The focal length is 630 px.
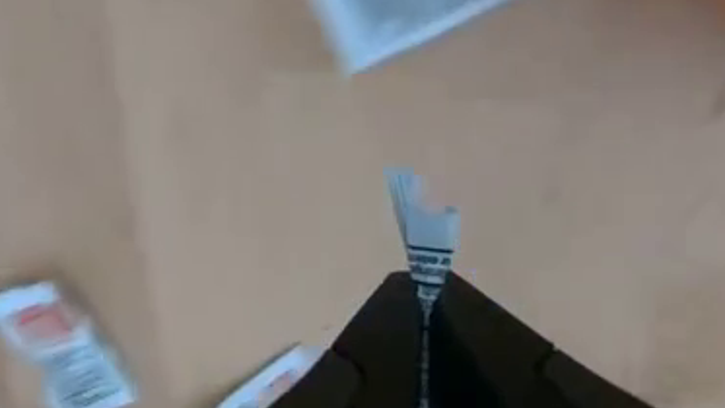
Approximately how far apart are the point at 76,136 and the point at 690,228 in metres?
0.215

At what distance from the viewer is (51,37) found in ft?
0.625

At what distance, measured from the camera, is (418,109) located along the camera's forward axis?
205 millimetres

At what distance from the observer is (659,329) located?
9.57 inches

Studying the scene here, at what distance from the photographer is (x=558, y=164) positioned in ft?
0.704

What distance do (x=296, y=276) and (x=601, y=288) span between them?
11.3 cm

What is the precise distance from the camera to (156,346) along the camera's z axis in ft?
0.776

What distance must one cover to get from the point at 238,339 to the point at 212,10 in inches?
4.69

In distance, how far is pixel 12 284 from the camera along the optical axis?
22.3 centimetres

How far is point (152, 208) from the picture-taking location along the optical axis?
0.214 meters

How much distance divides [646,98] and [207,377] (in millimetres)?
188

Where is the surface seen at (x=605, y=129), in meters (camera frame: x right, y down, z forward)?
(0.081, -0.025, 0.210)

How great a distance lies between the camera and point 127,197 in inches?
8.36

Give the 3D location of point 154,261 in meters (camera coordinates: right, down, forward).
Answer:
(-0.074, 0.020, 0.222)

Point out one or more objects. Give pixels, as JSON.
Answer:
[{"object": "packet", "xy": [418, 212]}]
